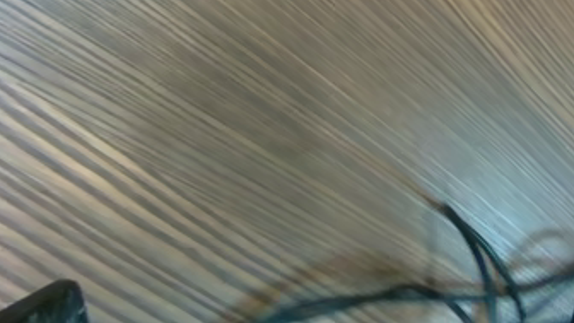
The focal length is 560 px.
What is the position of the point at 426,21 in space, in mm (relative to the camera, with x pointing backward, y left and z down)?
(-218, -57, -57)

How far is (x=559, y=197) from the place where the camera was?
276 millimetres

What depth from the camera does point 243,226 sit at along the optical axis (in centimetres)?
22.0

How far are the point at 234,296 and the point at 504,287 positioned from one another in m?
0.144

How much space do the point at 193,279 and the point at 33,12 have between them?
110 mm

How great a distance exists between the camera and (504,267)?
0.910 feet

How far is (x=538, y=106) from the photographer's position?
0.252 metres

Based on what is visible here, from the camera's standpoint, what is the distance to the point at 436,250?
25.8 cm

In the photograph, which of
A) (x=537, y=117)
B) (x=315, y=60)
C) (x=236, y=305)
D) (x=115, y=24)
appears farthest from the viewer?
(x=537, y=117)

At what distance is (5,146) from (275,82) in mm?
91

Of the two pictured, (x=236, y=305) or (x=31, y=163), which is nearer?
(x=31, y=163)

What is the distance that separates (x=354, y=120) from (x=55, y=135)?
108 mm

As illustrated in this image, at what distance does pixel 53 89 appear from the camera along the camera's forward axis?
0.181 meters

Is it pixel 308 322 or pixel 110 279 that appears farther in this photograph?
pixel 308 322

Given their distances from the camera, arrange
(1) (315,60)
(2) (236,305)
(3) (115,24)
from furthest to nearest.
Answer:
(2) (236,305)
(1) (315,60)
(3) (115,24)

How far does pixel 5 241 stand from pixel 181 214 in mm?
57

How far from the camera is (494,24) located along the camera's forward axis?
23.0 centimetres

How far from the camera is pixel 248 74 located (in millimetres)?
200

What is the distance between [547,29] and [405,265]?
0.414 feet

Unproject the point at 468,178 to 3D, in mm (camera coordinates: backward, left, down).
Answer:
(-251, -84, 8)

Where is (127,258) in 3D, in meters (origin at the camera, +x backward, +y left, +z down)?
(-0.208, 0.057, 0.035)

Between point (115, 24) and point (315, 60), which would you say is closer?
point (115, 24)

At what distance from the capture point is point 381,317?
25.9 cm
